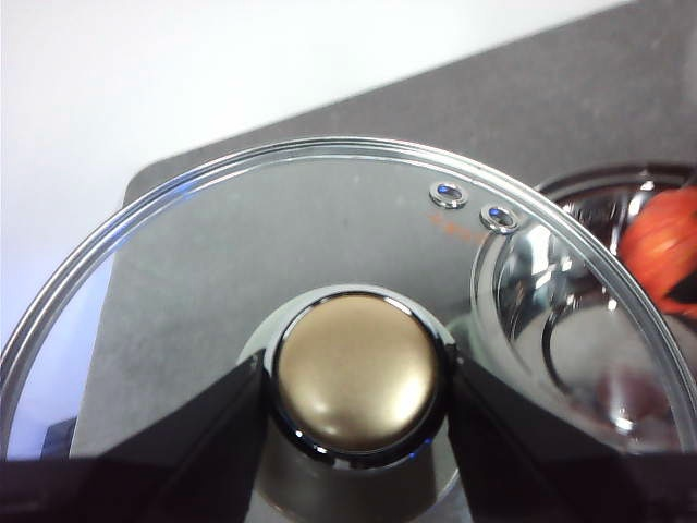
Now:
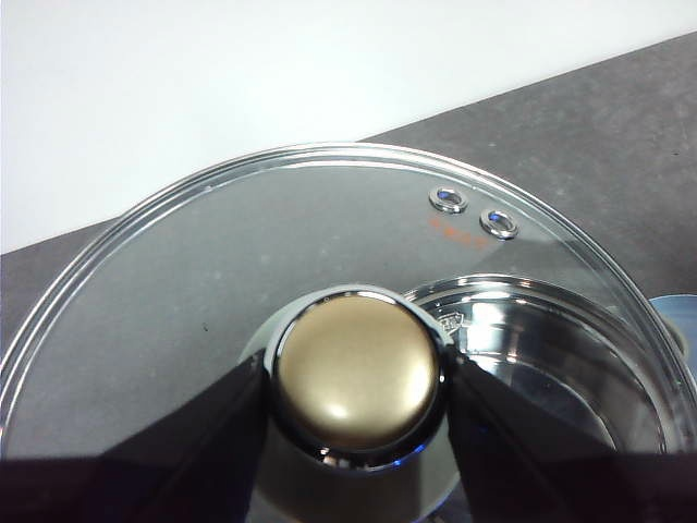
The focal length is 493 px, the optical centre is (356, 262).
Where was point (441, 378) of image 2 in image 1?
moved
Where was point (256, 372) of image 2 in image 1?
on the gripper
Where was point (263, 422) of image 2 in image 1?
on the gripper
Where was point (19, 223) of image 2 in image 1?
[186, 128]
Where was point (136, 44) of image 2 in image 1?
out of view
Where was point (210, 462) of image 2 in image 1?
on the gripper
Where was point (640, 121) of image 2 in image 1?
out of view
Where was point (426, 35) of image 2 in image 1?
out of view
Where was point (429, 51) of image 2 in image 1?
out of view
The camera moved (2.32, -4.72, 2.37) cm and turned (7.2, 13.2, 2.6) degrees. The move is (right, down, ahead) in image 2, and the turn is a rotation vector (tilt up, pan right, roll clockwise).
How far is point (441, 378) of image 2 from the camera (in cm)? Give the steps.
In image 1: it moved, so can't triangulate
Depth ≈ 11.4 cm
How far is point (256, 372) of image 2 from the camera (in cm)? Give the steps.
In image 1: it moves with the camera, so can't triangulate
Depth ≈ 11.2 cm
